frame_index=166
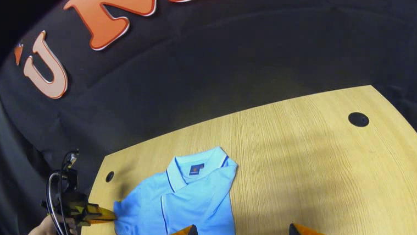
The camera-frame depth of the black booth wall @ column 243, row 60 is 37.8 cm.
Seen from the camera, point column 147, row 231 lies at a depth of 32.9 cm.
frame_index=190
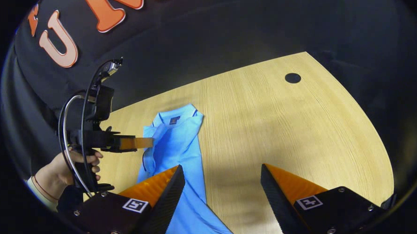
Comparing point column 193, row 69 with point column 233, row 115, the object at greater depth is point column 193, row 69.
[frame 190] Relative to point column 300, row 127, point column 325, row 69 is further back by 6.9 cm.
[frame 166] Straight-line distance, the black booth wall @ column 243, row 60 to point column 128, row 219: 55.1 cm.
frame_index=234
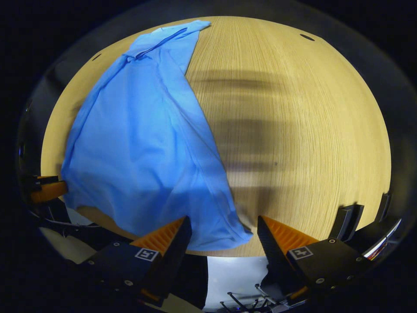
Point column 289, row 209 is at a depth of 12.6 cm.
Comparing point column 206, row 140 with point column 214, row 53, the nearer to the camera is point column 206, row 140.
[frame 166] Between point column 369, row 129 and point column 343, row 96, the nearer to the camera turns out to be point column 369, row 129.
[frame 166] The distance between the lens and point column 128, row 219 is 38.4 cm.
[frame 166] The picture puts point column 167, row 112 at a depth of 52.6 cm.
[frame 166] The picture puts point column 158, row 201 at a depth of 38.9 cm.
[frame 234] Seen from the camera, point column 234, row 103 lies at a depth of 15.5 cm.
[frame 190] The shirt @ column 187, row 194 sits 31.1 cm from the camera.
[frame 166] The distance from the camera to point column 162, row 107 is 50.7 cm.
